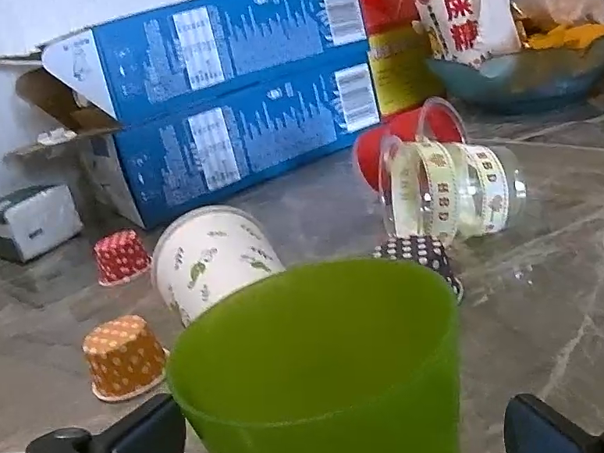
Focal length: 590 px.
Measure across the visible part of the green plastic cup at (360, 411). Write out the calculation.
Real size ~ 6.2 cm
Edges: (186, 416), (458, 409)
Apparent size = sqrt((458 - 186)**2 + (416 - 409)**2) = 272 px
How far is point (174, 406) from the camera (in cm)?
13.0
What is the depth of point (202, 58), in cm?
53.8
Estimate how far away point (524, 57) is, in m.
0.550
